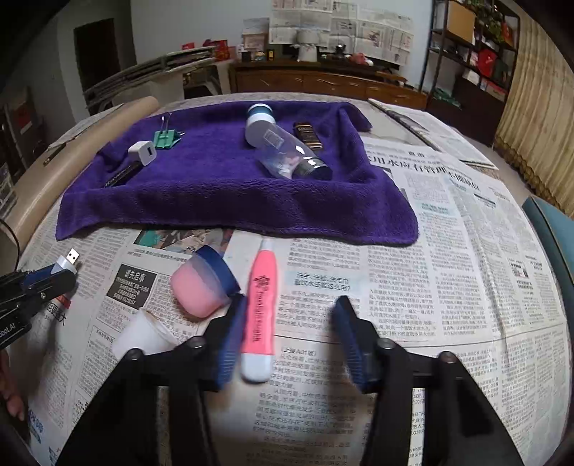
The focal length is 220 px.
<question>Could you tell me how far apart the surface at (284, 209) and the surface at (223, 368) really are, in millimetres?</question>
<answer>Approx. 105 millimetres</answer>
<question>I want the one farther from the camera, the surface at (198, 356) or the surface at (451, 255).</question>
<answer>The surface at (451, 255)</answer>
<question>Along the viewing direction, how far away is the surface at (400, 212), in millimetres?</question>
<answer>Approx. 157 millimetres</answer>
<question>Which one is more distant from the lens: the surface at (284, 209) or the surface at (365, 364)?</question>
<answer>The surface at (284, 209)</answer>
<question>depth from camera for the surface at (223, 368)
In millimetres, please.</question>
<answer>Approx. 69 millimetres</answer>
